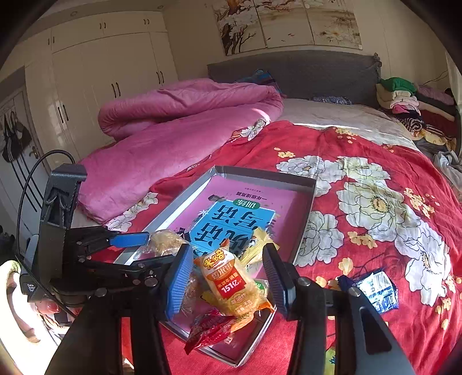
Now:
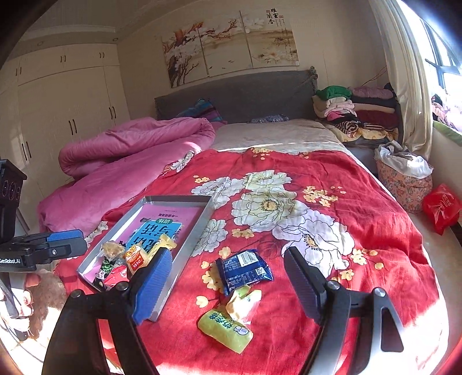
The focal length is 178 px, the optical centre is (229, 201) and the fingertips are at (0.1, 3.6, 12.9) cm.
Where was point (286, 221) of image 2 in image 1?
[405, 231]
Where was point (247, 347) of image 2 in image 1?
out of view
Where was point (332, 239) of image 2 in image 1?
[439, 260]
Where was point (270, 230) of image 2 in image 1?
[393, 241]
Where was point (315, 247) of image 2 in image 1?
[428, 269]
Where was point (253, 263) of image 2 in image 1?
[387, 288]
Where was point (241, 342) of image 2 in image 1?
out of view
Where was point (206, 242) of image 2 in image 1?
[317, 245]
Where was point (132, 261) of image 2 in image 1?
[220, 280]
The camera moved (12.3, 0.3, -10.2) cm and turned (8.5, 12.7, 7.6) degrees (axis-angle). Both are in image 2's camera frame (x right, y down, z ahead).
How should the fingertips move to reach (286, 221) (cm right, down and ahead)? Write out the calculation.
Same point in image 1: (405, 231)
Lens distortion: too large to triangulate
Depth: about 31.2 cm
Right of the camera: about 10.5 cm
Down from the camera: about 3.5 cm
From the fingertips = (right, down, depth) - fingertips = (10.5, 3.5, 31.2) - (0.1, 3.6, 12.9) = (10.4, -0.1, 18.3) cm
Would closing now pinch that exact spot? no
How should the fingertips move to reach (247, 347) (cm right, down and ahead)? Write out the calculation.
Same point in image 1: out of view, so can't triangulate
Depth: about 15.3 cm
Right of the camera: about 2.2 cm
Down from the camera: about 16.9 cm
From the fingertips = (right, down, depth) - fingertips = (2.2, 16.9, 15.3) - (0.1, 3.6, 12.9) = (2.1, 13.3, 2.4) cm
Would closing now pinch that exact spot? no
